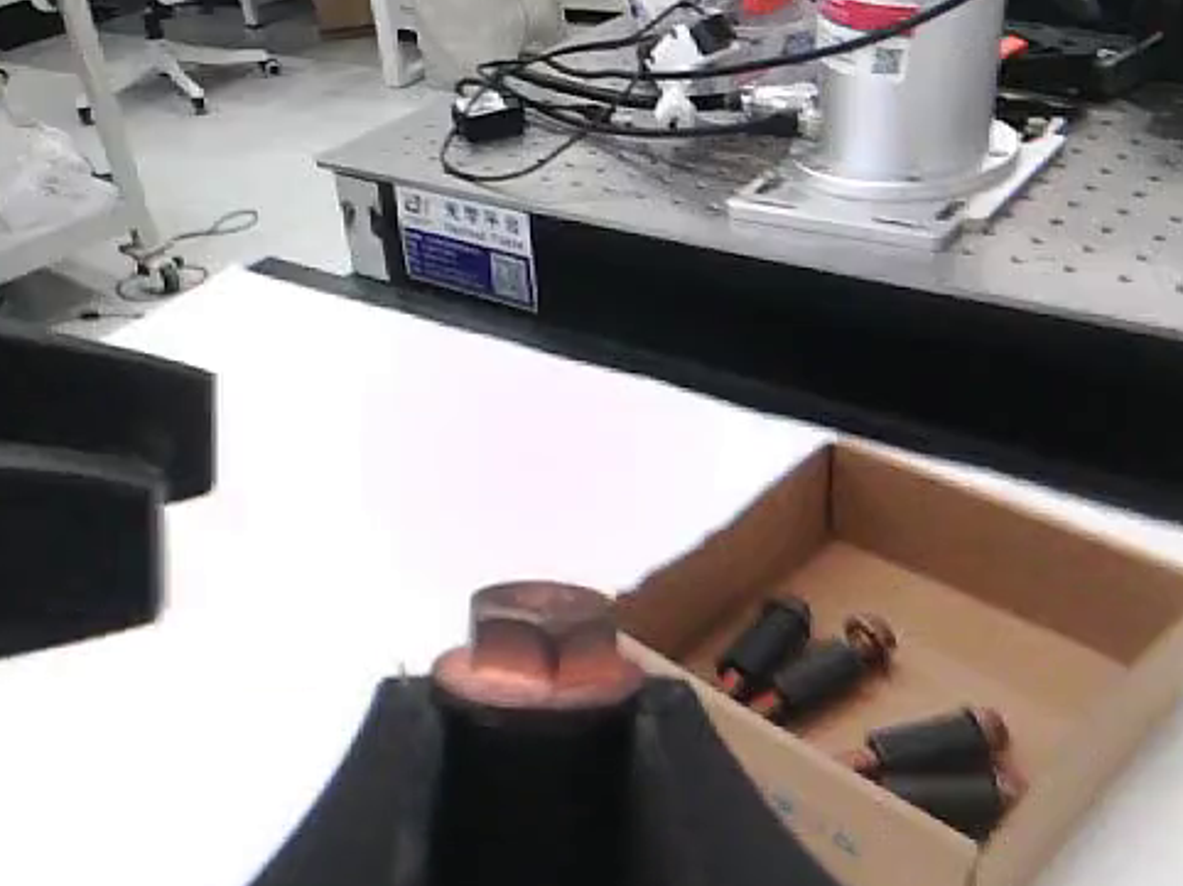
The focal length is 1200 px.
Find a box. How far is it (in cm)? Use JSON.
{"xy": [1027, 614], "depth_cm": 46.3}
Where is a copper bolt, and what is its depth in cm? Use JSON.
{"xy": [543, 636], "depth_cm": 10.7}
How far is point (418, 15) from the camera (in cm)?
346.8
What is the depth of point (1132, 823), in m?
0.382
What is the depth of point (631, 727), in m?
0.111
